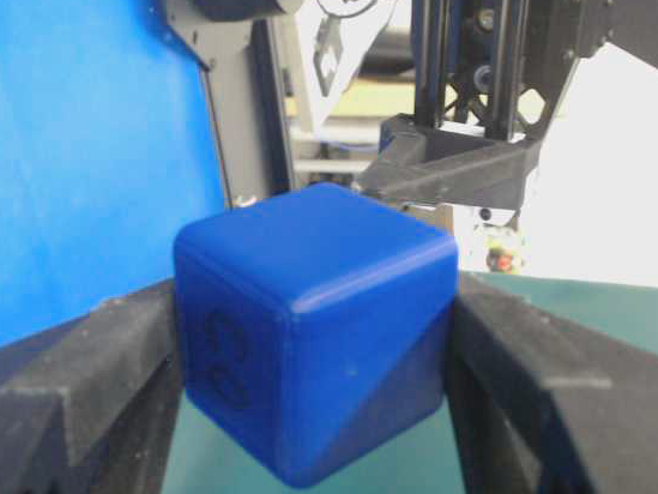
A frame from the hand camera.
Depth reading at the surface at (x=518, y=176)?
29.6 cm
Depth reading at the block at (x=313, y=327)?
12.3 cm
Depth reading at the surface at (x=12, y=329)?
50.2 cm
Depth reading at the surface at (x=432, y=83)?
32.8 cm
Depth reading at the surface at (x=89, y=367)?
9.8 cm
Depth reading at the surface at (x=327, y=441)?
13.7 cm
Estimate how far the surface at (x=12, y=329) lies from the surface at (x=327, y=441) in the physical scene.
41.9 cm
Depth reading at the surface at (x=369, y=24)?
135.8 cm
